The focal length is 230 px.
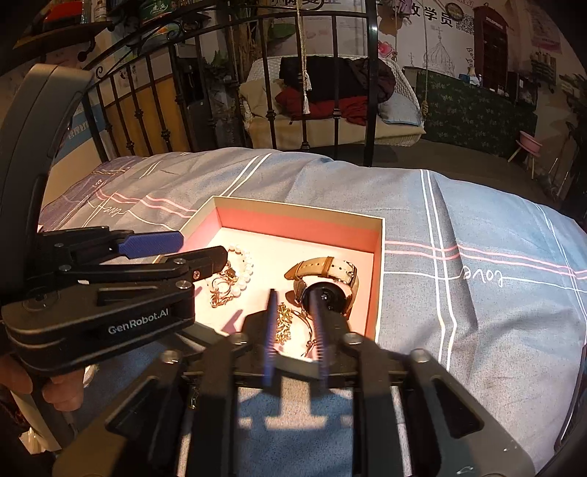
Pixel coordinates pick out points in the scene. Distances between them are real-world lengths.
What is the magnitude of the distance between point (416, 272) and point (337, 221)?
3.95 inches

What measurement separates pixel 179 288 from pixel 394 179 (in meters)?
0.351

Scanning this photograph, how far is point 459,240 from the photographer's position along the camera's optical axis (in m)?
0.224

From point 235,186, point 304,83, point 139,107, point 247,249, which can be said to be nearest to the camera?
point 247,249

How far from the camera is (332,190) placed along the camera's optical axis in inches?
12.74

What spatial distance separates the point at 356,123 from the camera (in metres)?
1.091

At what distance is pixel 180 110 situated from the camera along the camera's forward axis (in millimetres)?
688

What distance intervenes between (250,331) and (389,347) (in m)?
0.133

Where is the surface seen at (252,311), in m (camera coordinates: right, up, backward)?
(-0.037, -0.069, -0.199)

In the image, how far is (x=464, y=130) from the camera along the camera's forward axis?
160.6 centimetres

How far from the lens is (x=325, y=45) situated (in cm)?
161.5

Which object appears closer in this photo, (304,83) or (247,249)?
(247,249)

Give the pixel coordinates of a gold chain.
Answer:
(283, 323)

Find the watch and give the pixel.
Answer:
[327, 279]

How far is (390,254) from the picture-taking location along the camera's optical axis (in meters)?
0.233

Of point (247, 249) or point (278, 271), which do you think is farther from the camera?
point (247, 249)

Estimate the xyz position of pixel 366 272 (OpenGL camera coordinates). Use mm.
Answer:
(76, -36, -221)

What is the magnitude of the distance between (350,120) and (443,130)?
1.374 metres

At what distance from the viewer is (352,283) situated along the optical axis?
0.515 ft
